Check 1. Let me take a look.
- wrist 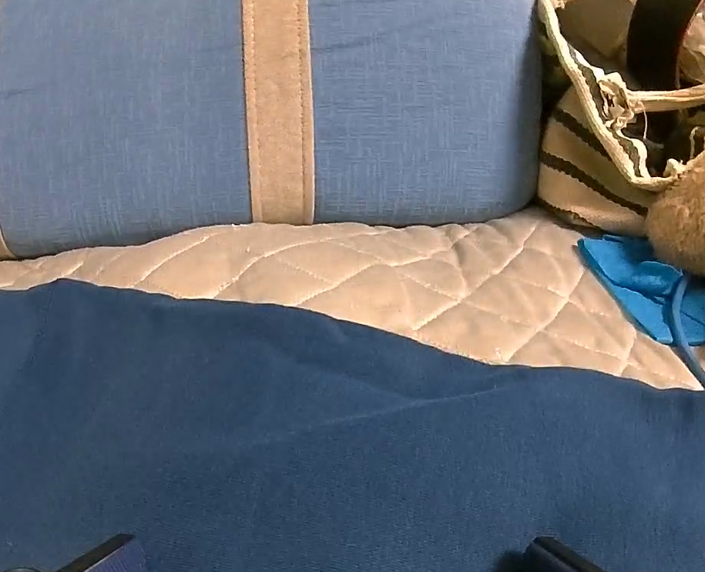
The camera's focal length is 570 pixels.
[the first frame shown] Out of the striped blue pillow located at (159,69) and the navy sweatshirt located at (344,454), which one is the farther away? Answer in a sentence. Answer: Ranking the striped blue pillow located at (159,69) and the navy sweatshirt located at (344,454) by depth, the farther comes out as the striped blue pillow.
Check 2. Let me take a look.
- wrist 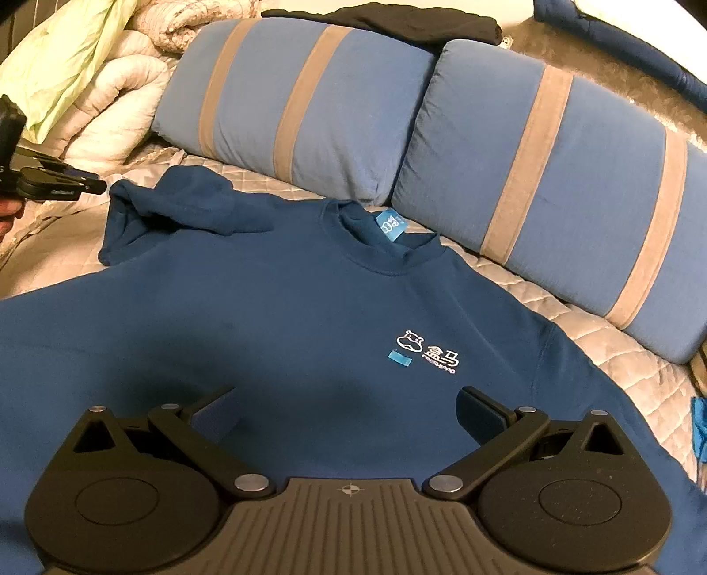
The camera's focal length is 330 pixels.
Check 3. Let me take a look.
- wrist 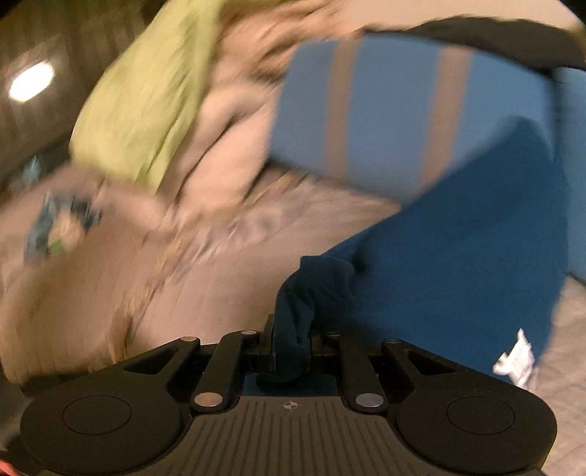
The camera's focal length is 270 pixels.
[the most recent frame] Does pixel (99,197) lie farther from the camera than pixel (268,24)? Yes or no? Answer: yes
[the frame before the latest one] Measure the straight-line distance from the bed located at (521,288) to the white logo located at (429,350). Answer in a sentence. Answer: Going straight from the bed located at (521,288) to the white logo located at (429,350) covers 20.7cm.
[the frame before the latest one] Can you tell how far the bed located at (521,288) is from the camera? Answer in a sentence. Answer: The distance from the camera to the bed located at (521,288) is 41.7cm.
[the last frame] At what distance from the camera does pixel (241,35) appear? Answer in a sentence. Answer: The camera's distance to pixel (241,35) comes out to 48.5cm.
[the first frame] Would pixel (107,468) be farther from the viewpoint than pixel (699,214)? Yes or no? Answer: no
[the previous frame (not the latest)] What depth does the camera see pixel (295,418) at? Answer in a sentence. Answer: In camera coordinates, pixel (295,418) has a depth of 22.7cm.
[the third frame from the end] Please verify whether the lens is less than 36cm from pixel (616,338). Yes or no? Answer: yes
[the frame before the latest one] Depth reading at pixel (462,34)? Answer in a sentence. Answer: The camera's distance to pixel (462,34) comes out to 36.9cm.
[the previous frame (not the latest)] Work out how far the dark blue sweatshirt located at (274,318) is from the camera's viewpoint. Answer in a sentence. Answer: The depth of the dark blue sweatshirt located at (274,318) is 29.7cm.
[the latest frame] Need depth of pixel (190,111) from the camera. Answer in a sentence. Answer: The distance from the camera to pixel (190,111) is 44.2cm.
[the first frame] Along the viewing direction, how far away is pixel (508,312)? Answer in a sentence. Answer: The camera sees pixel (508,312) at a depth of 27.7cm.
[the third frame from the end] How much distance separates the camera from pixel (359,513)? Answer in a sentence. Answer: Looking through the camera, pixel (359,513) is about 14.6cm away.
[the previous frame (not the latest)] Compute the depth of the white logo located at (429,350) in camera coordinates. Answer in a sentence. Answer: Relative to the camera, the white logo located at (429,350) sits at a depth of 30.8cm.
